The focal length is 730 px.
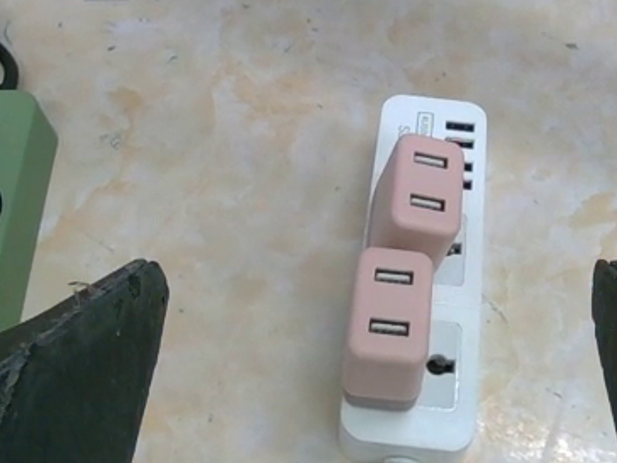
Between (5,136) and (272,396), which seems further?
(5,136)

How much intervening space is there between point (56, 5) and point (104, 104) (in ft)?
0.266

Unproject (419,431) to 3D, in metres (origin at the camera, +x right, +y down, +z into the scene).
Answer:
(0.039, 0.069, 0.257)

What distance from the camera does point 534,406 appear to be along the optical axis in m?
0.291

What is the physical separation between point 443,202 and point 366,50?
16.5 cm

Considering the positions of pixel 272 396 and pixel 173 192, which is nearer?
pixel 272 396

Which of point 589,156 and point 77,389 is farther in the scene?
point 589,156

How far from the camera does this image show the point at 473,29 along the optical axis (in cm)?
39.4

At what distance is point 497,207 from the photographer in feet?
1.106

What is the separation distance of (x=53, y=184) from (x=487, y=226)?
20.3 cm

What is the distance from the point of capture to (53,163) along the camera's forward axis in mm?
359

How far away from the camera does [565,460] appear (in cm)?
28.0

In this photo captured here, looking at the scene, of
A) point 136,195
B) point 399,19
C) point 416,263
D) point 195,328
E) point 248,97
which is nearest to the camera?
point 416,263

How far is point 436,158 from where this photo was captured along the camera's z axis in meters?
0.260

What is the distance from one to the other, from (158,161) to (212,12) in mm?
103

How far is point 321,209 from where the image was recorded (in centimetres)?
34.0

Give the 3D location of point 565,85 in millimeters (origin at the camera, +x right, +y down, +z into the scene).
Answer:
(136, -77, 372)

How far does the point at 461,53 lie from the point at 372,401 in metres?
0.212

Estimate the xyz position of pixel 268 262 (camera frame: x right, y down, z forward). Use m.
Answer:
(-0.017, 0.013, 0.328)

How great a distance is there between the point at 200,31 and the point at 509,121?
17.3 centimetres

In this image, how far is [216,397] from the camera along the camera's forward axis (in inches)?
11.78

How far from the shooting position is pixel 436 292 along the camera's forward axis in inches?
11.16

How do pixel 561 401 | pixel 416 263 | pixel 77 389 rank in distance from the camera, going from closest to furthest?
pixel 77 389 → pixel 416 263 → pixel 561 401
